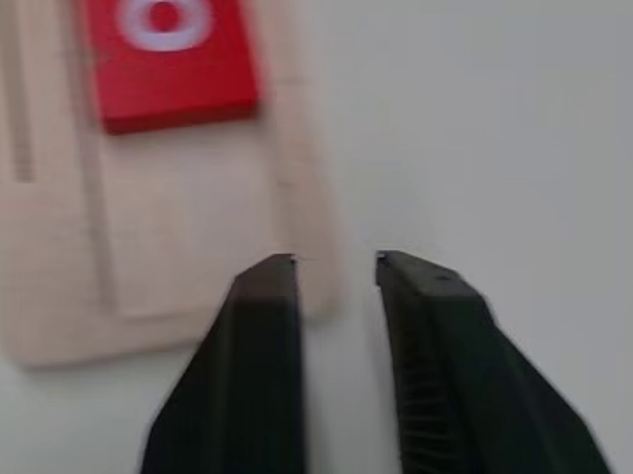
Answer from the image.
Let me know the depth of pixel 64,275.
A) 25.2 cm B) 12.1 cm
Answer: B) 12.1 cm
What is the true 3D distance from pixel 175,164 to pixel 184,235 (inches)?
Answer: 0.5 in.
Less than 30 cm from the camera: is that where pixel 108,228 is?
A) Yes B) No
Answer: A) Yes
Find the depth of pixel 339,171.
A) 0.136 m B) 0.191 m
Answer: A) 0.136 m
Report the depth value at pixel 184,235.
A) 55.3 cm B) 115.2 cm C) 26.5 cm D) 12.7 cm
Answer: D) 12.7 cm
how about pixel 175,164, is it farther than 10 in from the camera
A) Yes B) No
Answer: B) No
